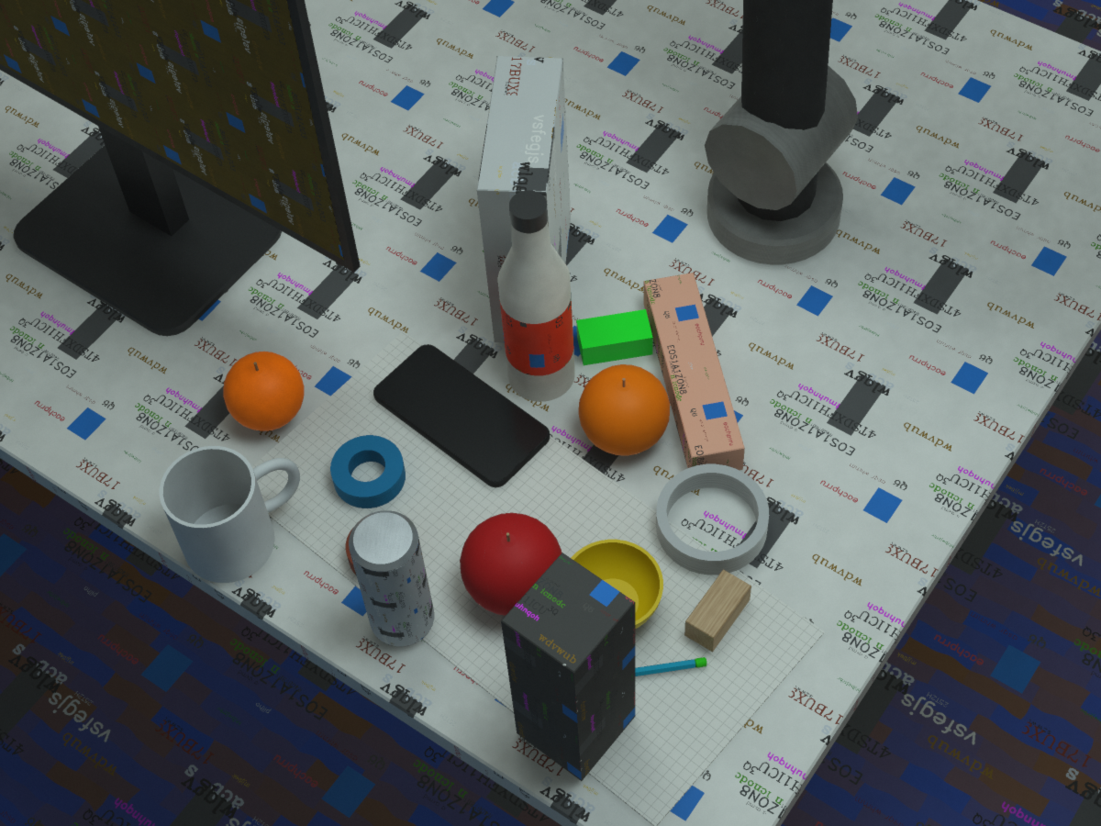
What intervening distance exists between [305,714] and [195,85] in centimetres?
112.6

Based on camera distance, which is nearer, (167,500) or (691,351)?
(167,500)

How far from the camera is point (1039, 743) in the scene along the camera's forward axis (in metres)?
2.240

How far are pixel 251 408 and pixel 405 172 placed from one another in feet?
1.092

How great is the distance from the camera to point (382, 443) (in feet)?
4.956

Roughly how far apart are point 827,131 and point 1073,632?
3.462ft

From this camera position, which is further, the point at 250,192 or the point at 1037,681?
the point at 1037,681

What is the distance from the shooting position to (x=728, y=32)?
179.9 centimetres

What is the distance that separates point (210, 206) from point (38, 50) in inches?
9.08

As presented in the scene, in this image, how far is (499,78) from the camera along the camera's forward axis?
4.876ft

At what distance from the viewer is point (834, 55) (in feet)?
5.822

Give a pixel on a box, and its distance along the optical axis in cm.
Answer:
(523,160), 143.4 cm

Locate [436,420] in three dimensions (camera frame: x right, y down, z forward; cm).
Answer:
(-10.0, 0.7, 153.5)

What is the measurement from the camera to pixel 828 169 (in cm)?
164.5

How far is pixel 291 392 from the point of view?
4.952 feet

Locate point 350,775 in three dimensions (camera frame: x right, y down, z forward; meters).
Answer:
(-0.257, 0.465, 2.255)

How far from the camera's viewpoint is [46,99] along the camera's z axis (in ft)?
5.861

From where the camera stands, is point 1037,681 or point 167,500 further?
point 1037,681
